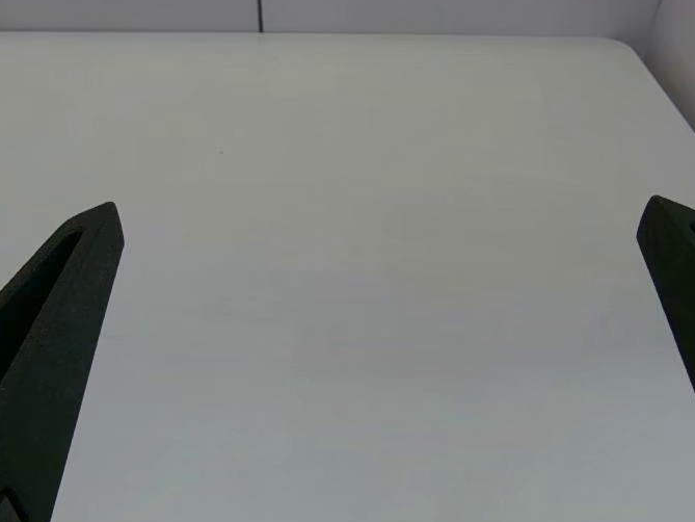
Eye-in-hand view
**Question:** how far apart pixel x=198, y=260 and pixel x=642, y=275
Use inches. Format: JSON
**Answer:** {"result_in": 10.8}

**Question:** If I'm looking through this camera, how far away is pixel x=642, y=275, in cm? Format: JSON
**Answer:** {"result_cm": 41.8}

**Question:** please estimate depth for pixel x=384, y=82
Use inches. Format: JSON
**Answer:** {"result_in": 23.6}

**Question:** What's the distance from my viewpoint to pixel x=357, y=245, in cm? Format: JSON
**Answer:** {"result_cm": 43.1}

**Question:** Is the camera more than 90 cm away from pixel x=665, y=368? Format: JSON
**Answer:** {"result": false}

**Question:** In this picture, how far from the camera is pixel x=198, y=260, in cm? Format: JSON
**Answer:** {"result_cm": 41.7}

